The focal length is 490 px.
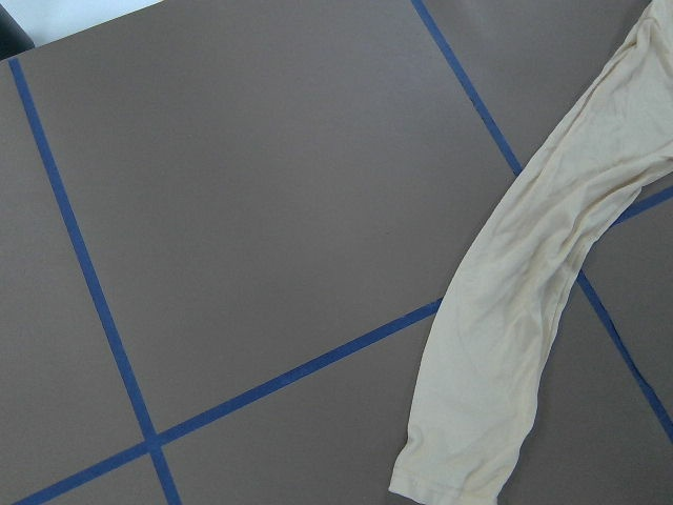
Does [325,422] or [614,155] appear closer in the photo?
[325,422]

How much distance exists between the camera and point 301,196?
45.7 centimetres

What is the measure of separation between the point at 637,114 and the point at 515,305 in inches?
9.52

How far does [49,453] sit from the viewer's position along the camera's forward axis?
15.55 inches

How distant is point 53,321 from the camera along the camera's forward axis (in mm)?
421

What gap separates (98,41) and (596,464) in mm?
605

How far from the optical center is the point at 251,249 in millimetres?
442

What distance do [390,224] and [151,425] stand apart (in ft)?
0.880

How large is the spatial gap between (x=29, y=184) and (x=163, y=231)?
13.3 centimetres

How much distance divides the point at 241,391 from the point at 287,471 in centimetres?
7.5

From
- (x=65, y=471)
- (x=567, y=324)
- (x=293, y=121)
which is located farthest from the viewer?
(x=293, y=121)

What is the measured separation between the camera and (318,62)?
490mm

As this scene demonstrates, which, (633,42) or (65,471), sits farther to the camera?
(633,42)

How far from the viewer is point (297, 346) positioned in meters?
0.423

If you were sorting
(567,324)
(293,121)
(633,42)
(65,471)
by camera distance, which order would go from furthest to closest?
(633,42) → (293,121) → (567,324) → (65,471)

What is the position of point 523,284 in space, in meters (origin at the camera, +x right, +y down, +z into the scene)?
(0.166, 0.026, 0.436)

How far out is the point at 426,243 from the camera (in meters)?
0.450

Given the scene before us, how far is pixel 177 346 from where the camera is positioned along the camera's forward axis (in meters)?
0.420

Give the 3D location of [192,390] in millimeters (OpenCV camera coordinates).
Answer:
(-121, 114, 411)

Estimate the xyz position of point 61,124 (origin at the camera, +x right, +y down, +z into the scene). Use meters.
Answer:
(-0.262, -0.124, 0.465)

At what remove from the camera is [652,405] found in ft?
1.385

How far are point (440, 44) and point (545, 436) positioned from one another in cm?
38.5

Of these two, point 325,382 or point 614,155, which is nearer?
point 325,382
